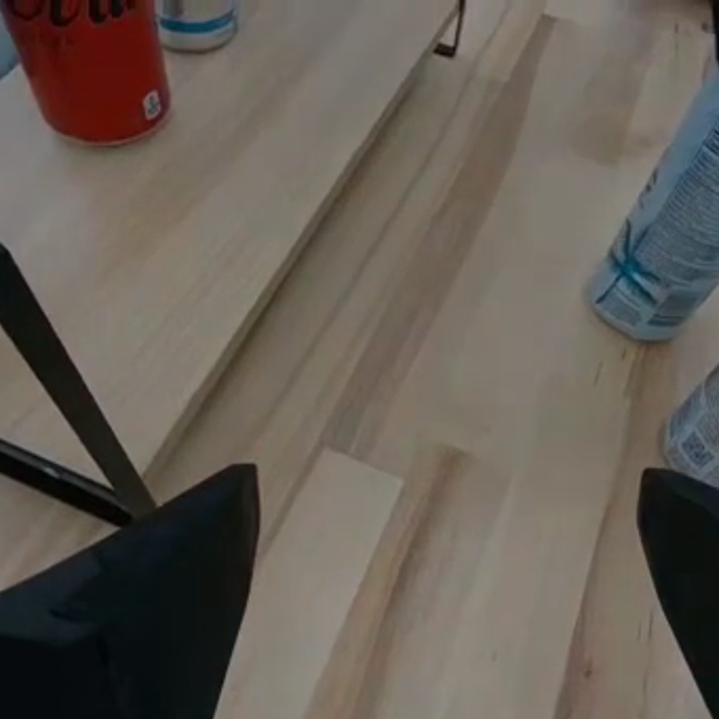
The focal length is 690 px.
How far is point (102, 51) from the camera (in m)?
0.308
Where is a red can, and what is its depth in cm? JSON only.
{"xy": [87, 41], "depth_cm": 30.1}
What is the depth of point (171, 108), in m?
0.374
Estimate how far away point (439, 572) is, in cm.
30.4
